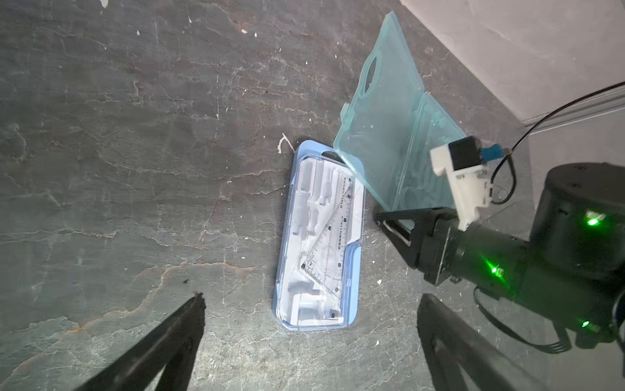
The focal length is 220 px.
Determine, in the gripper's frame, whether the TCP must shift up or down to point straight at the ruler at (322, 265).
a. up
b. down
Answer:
b
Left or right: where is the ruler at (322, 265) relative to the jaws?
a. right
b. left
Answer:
a
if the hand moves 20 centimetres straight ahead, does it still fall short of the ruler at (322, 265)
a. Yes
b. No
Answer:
b
